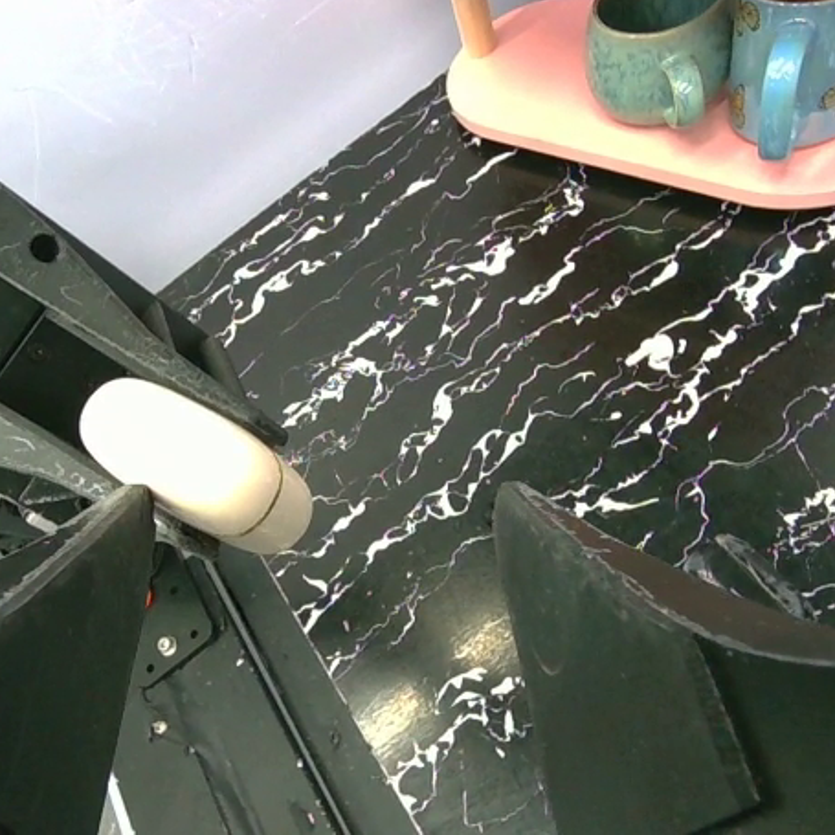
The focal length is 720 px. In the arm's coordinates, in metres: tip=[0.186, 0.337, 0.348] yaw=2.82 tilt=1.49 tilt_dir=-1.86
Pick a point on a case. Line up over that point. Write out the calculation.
Case: pixel (191, 465)
Going straight down, the gripper lands at: (554, 748)
Error right in the image ≈ -0.024 m
Error up in the image ≈ 0.005 m
Image right, in the arm's axes = (cos(yaw), sin(yaw)) = (cos(2.82), sin(2.82)) = (-0.949, 0.316)
Image up, in the arm's axes = (-sin(yaw), cos(yaw)) = (-0.316, -0.949)
Move = error right × image right + error up × image up = -0.024 × (-0.949, 0.316) + 0.005 × (-0.316, -0.949) = (0.021, -0.012) m
Goal = tip + move = (0.186, 0.337) + (0.021, -0.012) = (0.207, 0.325) m
Length of the move = √(0.021² + (-0.012)²) = 0.024 m
Lined up already (within 0.02 m)? 0.024 ≥ 0.02, so no
